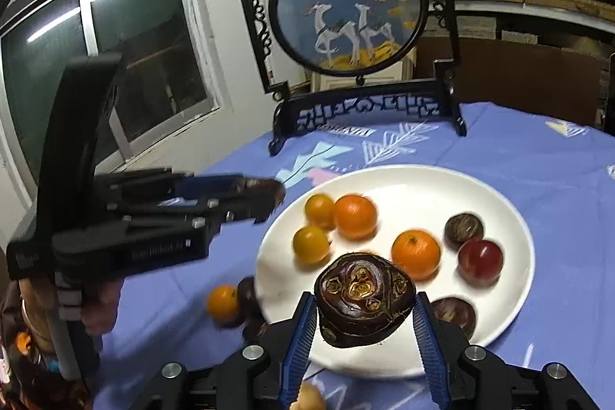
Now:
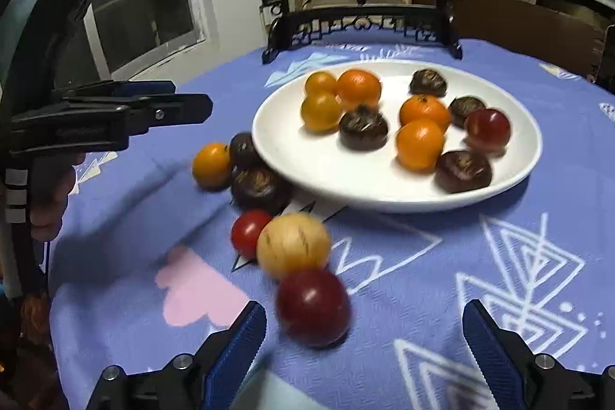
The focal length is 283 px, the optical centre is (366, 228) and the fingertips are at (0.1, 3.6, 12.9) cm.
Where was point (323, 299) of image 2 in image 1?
out of view
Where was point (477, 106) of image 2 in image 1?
[472, 227]
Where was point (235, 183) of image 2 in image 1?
[244, 325]
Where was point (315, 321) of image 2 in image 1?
out of view
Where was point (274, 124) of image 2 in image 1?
[276, 260]
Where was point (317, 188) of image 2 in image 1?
[316, 361]
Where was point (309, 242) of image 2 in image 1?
out of view
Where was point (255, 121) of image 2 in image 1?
[258, 259]
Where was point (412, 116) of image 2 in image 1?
[403, 257]
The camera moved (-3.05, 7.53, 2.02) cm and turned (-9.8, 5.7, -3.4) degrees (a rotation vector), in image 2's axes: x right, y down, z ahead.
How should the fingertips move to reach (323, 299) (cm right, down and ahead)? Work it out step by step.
In image 1: out of view, so can't triangulate
Depth by eye: about 11.7 cm
Right of the camera = (x - centre x) * depth / focal length = (323 - 366) * 11.7 / 283 = -1.8 cm
Down from the camera = (y - centre y) * depth / focal length = (299 - 228) * 11.7 / 283 = 2.9 cm
Offset = (right, down, depth) - fingertips = (-1.8, 2.9, 11.7) - (0.1, 3.6, 12.9) = (-1.9, -0.7, -1.2) cm
Between the fingers? yes
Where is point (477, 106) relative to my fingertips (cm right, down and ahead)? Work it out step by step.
In image 1: (472, 227)
Lens distortion: too large to triangulate
Depth by eye: about 23.5 cm
Right of the camera: about 10.6 cm
Down from the camera: about -11.5 cm
Offset = (right, down, depth) - fingertips = (10.6, -11.5, 23.5) - (0.1, 3.6, 12.9) = (10.5, -15.1, 10.6) cm
Between the fingers? no
